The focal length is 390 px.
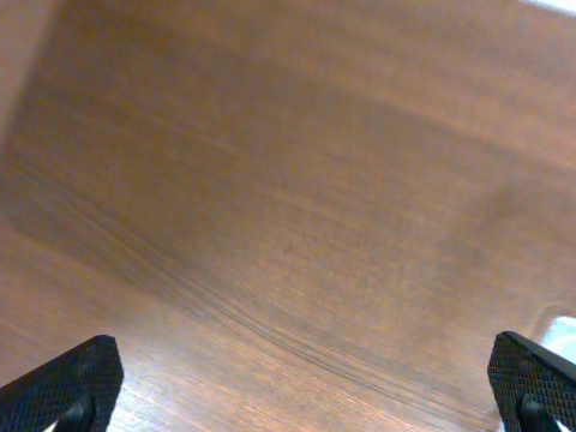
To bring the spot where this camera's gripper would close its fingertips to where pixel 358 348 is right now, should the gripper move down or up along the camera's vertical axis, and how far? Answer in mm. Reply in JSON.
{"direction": "down", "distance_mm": 95}

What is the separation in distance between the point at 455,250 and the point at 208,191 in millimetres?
256

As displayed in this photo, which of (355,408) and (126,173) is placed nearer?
(355,408)

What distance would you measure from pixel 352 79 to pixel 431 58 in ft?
0.268

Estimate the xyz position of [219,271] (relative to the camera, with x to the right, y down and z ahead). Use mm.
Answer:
(-70, 57, 405)

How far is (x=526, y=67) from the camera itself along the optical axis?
36.7cm

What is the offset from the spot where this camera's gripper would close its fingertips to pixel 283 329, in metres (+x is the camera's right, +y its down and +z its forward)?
(-0.008, 0.079, 0.293)

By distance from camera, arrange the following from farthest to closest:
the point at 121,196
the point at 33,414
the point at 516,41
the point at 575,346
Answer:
the point at 121,196 → the point at 516,41 → the point at 575,346 → the point at 33,414

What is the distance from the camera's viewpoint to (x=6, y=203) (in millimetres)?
457

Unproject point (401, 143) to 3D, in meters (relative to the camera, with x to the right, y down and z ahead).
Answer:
(0.113, -0.072, 0.383)

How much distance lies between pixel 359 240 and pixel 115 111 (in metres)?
0.303

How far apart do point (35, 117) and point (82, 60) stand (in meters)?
0.084

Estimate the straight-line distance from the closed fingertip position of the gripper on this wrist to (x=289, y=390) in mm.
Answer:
319

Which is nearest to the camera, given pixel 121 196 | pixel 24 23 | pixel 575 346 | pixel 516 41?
pixel 575 346

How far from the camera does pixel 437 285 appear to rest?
1.199 feet

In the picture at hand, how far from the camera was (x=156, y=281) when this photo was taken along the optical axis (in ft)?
1.368

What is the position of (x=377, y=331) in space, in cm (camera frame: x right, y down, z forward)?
(8.7, 11.2, 37.2)

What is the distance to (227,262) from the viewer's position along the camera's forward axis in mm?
405

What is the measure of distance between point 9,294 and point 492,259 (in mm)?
515

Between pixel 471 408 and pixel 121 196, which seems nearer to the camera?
pixel 471 408

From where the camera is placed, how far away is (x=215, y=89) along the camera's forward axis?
42.3 cm

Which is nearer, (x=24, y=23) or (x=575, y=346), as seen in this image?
(x=575, y=346)

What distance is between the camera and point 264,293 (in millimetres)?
395

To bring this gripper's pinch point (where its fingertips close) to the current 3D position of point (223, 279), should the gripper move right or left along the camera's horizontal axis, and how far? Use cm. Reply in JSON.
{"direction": "left", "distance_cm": 6.9}

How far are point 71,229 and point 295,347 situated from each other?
277 millimetres

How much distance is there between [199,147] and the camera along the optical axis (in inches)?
16.55

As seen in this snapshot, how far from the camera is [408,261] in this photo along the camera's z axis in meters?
0.372
